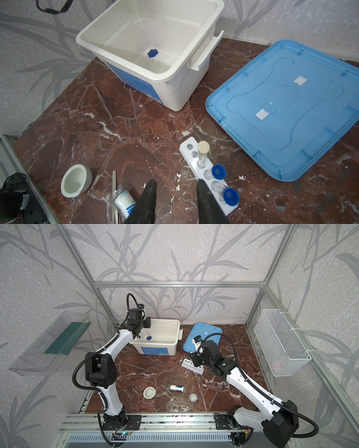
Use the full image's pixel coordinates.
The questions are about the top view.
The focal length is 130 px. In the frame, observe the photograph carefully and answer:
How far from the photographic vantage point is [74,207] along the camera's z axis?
0.323 metres

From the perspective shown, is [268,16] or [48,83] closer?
[268,16]

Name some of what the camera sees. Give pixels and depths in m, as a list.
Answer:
- desk [116,125]: 0.402 m
- white rack [195,166]: 0.259 m
- white-capped tube [203,149]: 0.159 m

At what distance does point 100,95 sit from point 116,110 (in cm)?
10.8

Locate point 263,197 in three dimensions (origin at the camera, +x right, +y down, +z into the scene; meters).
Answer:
(0.178, 0.160, 0.254)

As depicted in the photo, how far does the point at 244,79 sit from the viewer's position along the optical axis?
0.369 meters

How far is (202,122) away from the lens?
0.348m

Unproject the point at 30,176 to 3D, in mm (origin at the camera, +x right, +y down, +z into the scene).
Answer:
(-445, 184, 390)

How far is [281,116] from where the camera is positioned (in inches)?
12.03

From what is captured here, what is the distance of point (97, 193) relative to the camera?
326 mm

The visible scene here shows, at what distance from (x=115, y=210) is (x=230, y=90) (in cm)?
41.2

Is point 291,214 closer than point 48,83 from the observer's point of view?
Yes

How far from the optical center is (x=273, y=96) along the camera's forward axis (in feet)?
1.083

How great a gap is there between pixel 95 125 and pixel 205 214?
1.472 feet

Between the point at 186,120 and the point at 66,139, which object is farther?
the point at 66,139

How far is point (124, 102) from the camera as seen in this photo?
1.430 feet

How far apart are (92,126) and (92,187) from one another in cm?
17.4

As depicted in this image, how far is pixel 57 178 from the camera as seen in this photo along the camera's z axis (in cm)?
36.7
